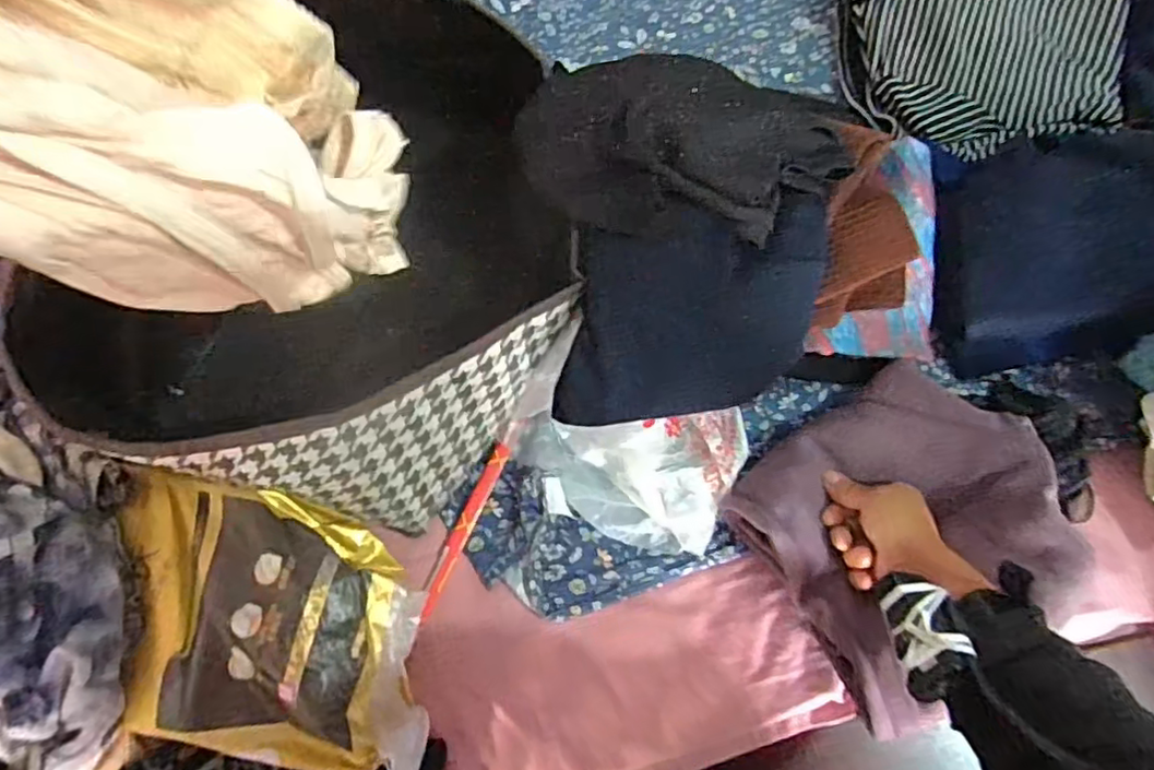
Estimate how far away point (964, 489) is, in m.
0.48
